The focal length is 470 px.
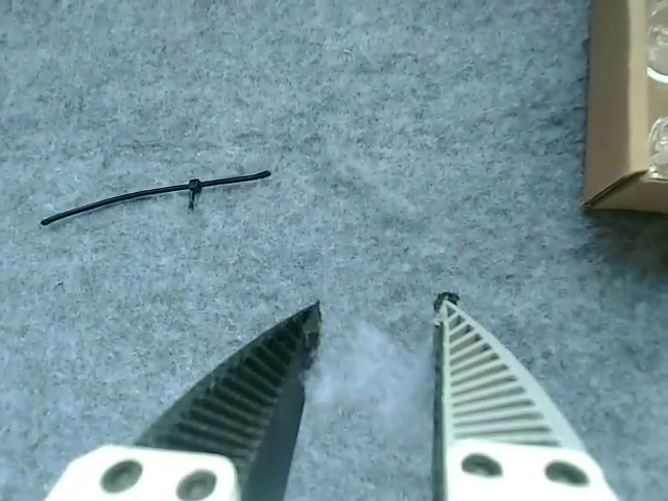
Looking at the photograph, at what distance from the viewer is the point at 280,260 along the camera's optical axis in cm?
19.5

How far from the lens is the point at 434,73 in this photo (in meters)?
0.195

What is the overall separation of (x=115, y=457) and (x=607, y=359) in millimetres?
163

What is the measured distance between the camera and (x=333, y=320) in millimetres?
188

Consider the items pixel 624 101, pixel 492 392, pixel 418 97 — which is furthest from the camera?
pixel 418 97

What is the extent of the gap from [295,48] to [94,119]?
100 millimetres

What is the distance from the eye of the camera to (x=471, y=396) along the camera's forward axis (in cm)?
9.5

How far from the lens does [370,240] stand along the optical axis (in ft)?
0.623

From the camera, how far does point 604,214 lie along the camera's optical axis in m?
0.176

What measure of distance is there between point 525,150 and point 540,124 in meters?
0.012

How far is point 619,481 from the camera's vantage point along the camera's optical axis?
0.163 metres

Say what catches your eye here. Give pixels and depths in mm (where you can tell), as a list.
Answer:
- black cable tie (157, 191)
- box (624, 115): 143 mm

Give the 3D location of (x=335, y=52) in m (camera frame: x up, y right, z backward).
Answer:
(0.085, 0.001, -0.204)

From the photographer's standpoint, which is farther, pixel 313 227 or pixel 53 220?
pixel 53 220

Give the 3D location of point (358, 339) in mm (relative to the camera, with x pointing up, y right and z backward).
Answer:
(-35, 10, -185)

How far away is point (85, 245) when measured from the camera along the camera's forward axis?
21.3cm

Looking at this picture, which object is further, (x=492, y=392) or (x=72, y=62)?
(x=72, y=62)

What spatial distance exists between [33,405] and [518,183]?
0.225m
